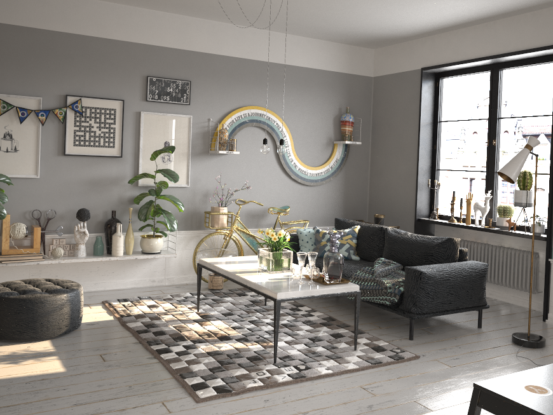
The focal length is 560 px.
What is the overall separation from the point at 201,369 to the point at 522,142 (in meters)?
41.6

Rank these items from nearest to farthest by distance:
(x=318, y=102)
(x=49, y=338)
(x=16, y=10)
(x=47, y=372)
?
(x=47, y=372) → (x=49, y=338) → (x=16, y=10) → (x=318, y=102)

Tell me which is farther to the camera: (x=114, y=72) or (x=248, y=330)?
(x=114, y=72)

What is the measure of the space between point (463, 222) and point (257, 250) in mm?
2423

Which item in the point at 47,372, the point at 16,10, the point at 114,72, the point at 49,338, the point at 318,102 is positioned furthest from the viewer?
the point at 318,102

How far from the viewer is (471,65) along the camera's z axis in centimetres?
621

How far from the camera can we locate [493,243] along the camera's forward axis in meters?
6.22

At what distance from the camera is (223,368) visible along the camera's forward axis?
382 cm

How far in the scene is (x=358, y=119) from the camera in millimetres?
7472

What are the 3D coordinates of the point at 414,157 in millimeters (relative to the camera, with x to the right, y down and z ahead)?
(1700, -612, 6880)

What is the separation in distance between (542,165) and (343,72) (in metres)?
36.7

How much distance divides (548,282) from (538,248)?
52 centimetres

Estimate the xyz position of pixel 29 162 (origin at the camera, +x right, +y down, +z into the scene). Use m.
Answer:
(-2.40, -0.44, 5.53)

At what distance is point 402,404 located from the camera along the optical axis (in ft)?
11.2

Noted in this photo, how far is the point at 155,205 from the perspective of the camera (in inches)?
236

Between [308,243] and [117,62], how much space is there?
2816 millimetres

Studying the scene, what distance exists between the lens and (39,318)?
14.0ft

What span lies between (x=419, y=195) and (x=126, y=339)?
3.91m

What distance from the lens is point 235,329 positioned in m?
4.72

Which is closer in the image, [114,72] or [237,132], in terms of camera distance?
[114,72]

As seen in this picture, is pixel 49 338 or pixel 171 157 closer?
pixel 49 338

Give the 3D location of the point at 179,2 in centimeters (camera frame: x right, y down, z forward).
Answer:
(-99, -209, 564)

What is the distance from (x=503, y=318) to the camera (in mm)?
5388
